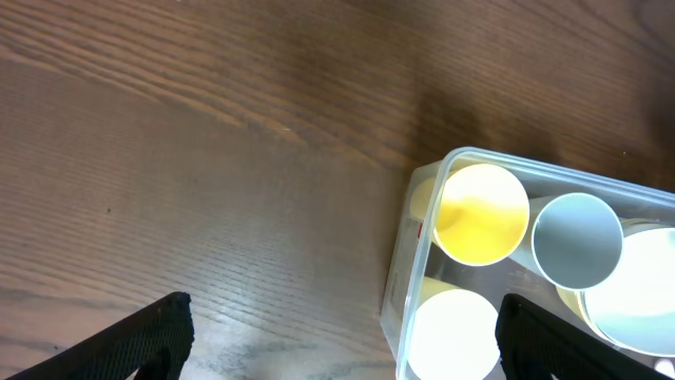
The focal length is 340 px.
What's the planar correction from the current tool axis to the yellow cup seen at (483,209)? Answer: 127 mm to the right, 76 mm down
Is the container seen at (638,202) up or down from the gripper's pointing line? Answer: Down
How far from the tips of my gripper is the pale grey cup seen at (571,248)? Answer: About 284 mm
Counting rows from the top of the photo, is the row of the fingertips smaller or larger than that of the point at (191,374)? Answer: Smaller
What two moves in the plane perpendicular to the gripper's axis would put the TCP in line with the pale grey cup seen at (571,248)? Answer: 201 mm to the right, 103 mm down
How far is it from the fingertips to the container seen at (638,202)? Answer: About 300 mm
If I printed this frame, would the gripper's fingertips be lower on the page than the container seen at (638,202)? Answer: Yes
